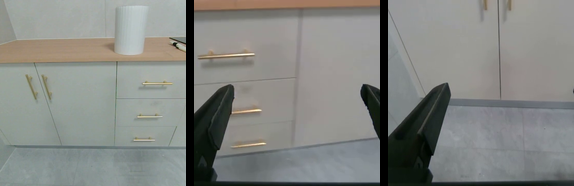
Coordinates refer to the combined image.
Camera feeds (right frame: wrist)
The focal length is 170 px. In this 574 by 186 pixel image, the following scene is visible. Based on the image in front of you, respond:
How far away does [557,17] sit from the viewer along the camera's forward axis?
58.5 cm

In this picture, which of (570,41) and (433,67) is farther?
(433,67)

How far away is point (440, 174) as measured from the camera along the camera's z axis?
763 millimetres

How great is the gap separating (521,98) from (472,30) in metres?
0.442

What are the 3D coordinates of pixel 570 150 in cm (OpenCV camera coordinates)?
(43.8, 28.3, 76.7)

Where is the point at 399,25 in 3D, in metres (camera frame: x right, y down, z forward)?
(-0.325, -0.273, 0.711)

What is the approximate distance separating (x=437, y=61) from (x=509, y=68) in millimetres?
336

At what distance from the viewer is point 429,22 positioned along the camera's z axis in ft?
2.243

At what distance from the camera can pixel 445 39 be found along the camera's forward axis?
72.0 centimetres

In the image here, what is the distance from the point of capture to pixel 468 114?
1037mm

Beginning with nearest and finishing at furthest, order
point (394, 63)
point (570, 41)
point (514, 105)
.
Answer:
point (570, 41) → point (394, 63) → point (514, 105)

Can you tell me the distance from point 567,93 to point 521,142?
1.133 feet

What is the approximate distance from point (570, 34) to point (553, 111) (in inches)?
19.51

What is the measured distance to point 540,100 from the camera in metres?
0.889

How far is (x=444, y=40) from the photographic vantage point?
0.724 metres

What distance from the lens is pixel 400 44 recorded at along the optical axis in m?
0.772

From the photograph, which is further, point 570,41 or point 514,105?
point 514,105

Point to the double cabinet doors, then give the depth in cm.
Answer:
[498,46], 70.7 cm
